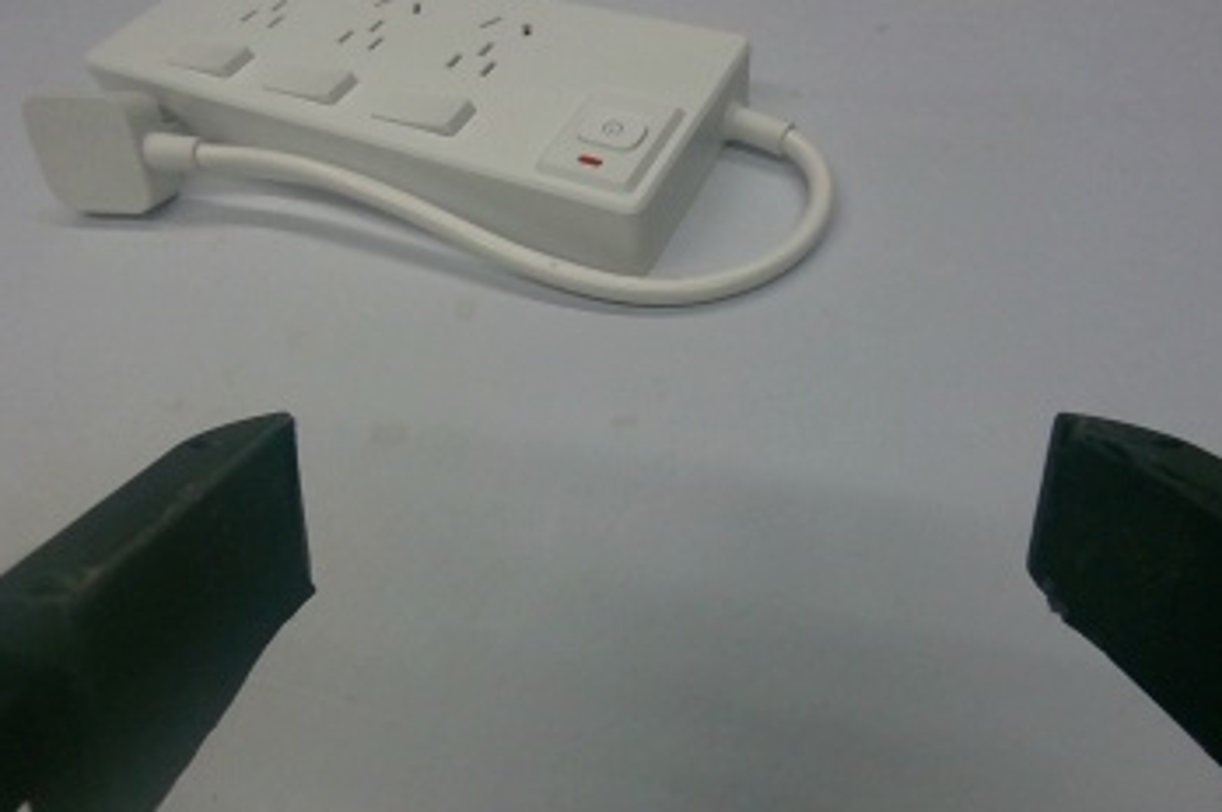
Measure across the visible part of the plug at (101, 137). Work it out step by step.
Real span: about 3.5 cm
Endpoints: (99, 96), (105, 211)
Span in pixels = sqrt((105 - 99)^2 + (211 - 96)^2) = 115 px
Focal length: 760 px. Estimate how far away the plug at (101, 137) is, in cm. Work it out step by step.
Depth = focal length * real span / span in pixels = 760 * 3.5 / 115 = 23.1 cm
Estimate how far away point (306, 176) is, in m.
0.221
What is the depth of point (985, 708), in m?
0.142
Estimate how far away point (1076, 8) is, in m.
0.268
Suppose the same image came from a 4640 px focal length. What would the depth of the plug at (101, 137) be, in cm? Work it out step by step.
Depth = focal length * real span / span in pixels = 4640 * 3.5 / 115 = 141.2 cm
